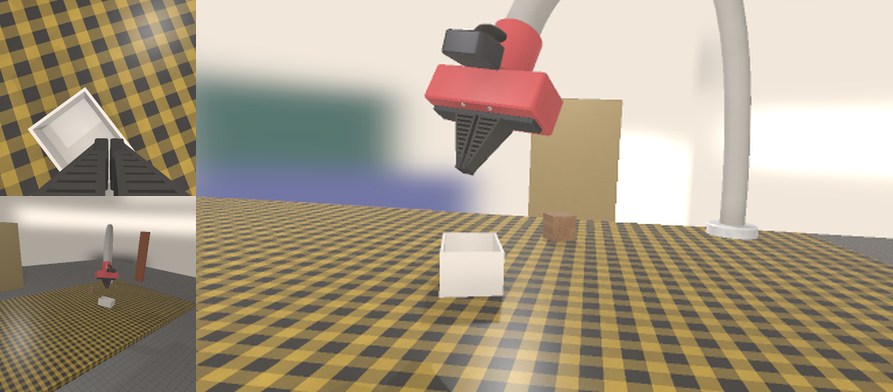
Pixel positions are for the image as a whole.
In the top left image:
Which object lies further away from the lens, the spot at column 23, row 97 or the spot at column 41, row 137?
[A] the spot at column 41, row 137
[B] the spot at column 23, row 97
[B]
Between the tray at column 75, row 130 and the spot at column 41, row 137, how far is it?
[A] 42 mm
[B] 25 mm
[A]
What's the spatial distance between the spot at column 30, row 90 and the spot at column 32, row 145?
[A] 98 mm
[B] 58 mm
[B]
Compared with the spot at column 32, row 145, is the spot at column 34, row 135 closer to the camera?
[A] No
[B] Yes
[B]
